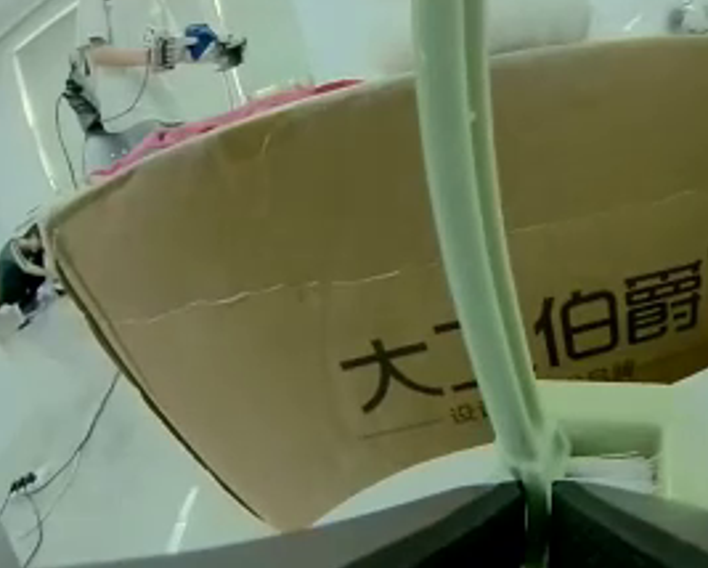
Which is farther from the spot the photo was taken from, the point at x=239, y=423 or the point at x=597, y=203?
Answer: point at x=239, y=423
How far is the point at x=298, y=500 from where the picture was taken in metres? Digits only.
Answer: 0.464
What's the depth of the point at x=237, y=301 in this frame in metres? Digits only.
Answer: 0.346
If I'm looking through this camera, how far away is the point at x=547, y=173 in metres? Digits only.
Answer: 0.262
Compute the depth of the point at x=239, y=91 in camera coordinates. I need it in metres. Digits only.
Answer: 3.841
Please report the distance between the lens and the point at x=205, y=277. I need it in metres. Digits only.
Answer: 0.341
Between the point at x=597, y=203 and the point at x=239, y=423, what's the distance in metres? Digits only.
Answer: 0.391
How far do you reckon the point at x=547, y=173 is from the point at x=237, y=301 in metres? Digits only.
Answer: 0.264
